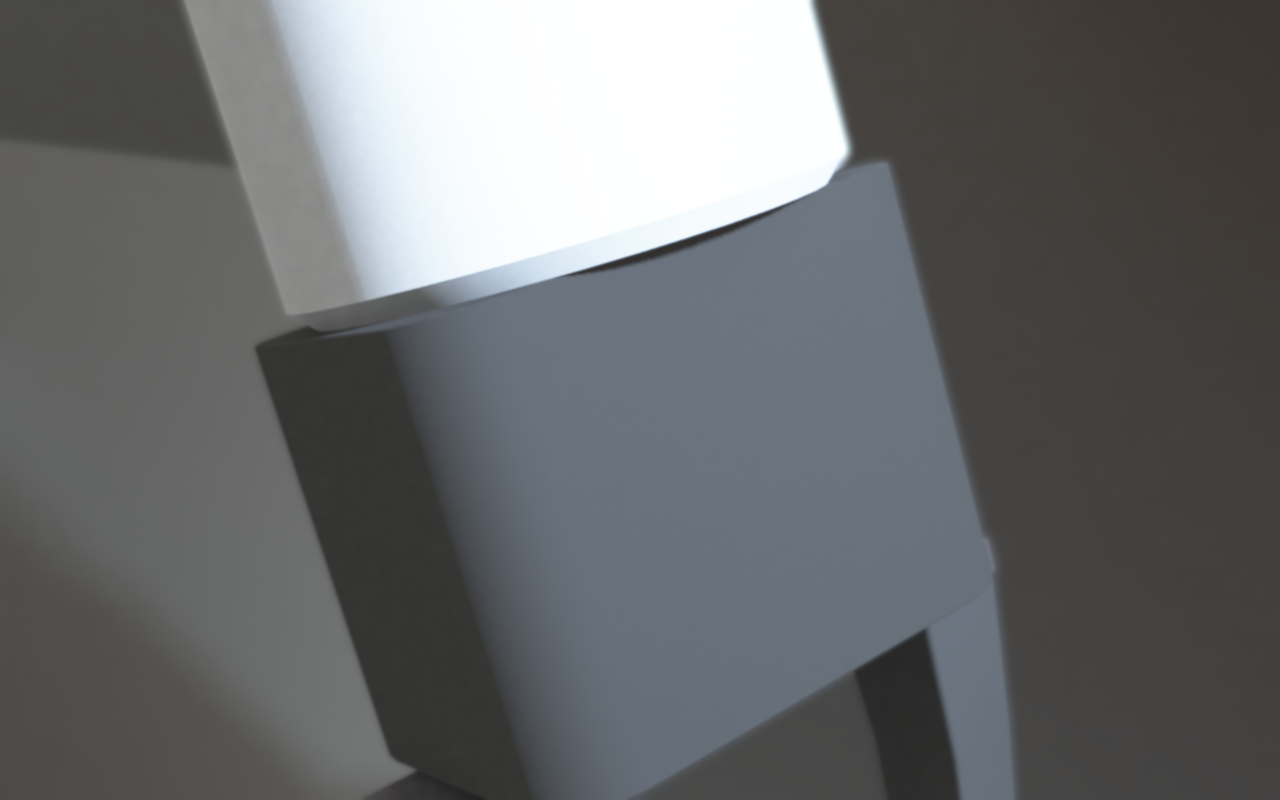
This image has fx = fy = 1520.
Which is nearest the camera out of the point at 1261,417 and the point at 550,579? Tell me briefly.
Answer: The point at 550,579, it seems.
i need the depth for the point at 905,799
Report lengths in cm. Tell me briefly.
Answer: It's about 23.6 centimetres away.
For the point at 1253,20 and the point at 624,273, how much farther from the camera is the first in cm? Tell me briefly.
Answer: It's 318.5 centimetres farther away.
How far away does the point at 297,306 sit from the point where this was shot in cm? Tell me briefly.
Answer: Roughly 18.2 centimetres from the viewpoint.
Based on this photo, what's the distance between the point at 970,432 and the point at 1253,20 in cm? Tell me briefly.
Answer: roughly 177.5 centimetres
From the camera, how far is the point at 970,432 in cm? Tell me briefly.
Answer: Somewhere near 210.2 centimetres.
